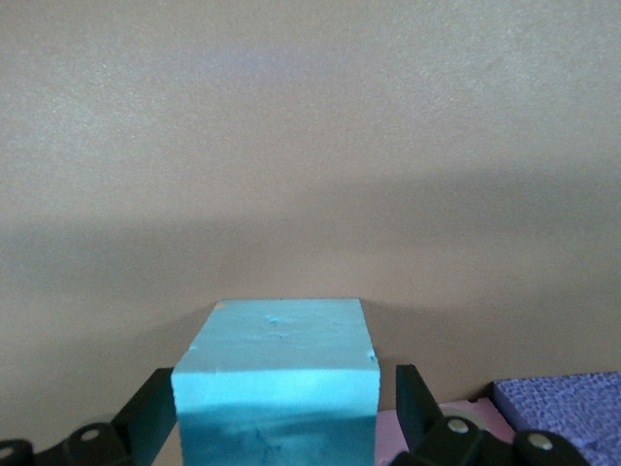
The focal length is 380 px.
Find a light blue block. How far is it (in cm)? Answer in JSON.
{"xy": [277, 379], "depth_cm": 10.9}
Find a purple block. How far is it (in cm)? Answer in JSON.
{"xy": [574, 407], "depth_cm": 15.6}
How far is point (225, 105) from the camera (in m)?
0.150
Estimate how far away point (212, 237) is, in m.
0.162
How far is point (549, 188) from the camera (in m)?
0.158
